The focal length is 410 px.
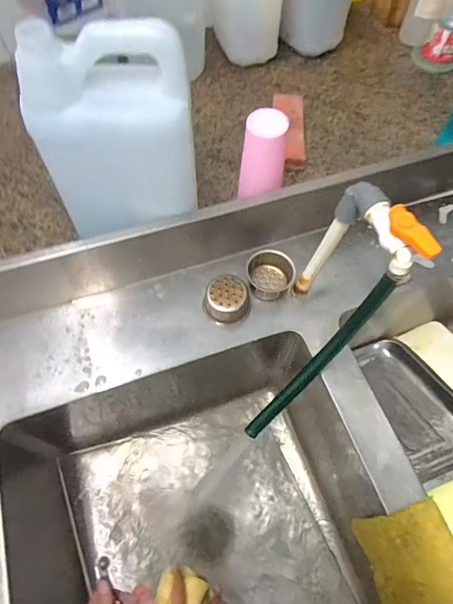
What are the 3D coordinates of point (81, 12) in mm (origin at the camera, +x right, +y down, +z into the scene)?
(-264, -529, 748)

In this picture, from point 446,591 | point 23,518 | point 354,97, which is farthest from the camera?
point 354,97

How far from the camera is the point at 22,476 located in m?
0.747

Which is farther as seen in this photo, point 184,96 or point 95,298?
point 95,298

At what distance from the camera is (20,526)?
75.7 centimetres

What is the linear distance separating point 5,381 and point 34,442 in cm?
19.3

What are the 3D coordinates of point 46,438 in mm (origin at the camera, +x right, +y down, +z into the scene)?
(-336, 254, 763)

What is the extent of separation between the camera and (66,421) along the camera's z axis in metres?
0.784

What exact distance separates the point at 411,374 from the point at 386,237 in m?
0.479

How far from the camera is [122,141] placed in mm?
479

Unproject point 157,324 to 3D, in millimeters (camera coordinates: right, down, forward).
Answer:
(-107, 35, 634)

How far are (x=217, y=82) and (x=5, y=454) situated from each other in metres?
0.830

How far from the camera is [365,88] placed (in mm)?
874

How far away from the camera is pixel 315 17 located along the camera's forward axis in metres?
0.838

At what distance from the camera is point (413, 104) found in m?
0.851

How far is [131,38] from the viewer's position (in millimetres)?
426

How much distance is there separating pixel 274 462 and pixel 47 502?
0.446 meters

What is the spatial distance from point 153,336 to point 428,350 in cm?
56.2

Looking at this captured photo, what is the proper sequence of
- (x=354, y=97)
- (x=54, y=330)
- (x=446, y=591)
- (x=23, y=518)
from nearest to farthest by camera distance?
(x=446, y=591) < (x=54, y=330) < (x=23, y=518) < (x=354, y=97)

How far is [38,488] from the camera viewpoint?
0.773 m

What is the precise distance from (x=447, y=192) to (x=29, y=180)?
30.24 inches

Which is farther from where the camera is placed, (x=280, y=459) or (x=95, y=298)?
(x=280, y=459)

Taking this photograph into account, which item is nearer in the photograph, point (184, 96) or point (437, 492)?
point (184, 96)
